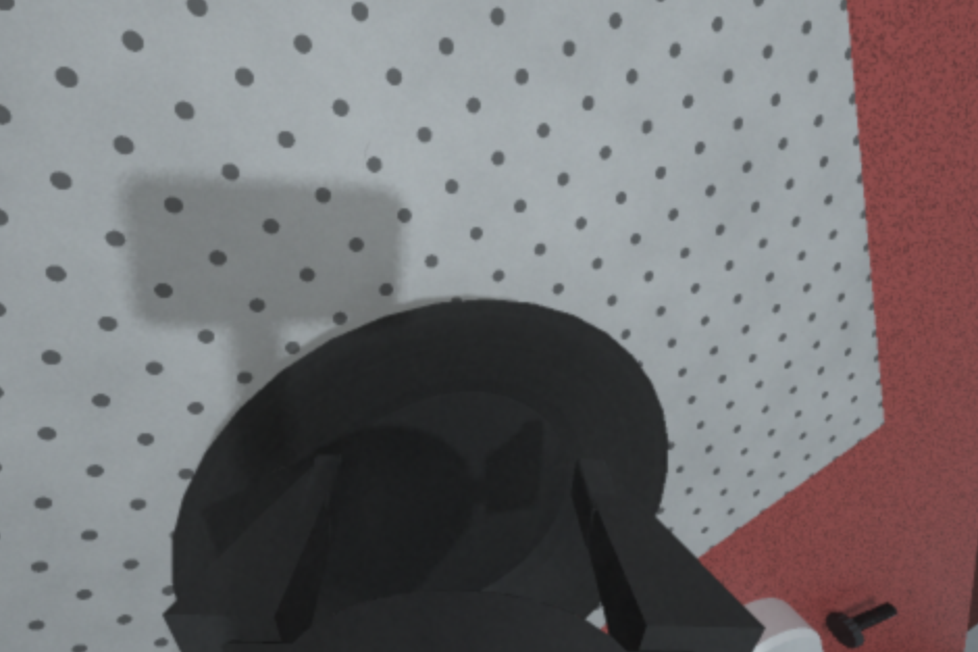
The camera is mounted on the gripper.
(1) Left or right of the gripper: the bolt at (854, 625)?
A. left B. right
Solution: B. right
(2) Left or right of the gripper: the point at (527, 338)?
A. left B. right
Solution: B. right
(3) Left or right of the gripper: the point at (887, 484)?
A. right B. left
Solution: A. right
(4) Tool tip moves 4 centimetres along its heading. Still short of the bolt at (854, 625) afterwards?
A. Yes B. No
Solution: A. Yes
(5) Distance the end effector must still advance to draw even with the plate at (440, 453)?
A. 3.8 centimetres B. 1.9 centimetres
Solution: B. 1.9 centimetres
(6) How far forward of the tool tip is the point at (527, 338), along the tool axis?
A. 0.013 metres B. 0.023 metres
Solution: B. 0.023 metres
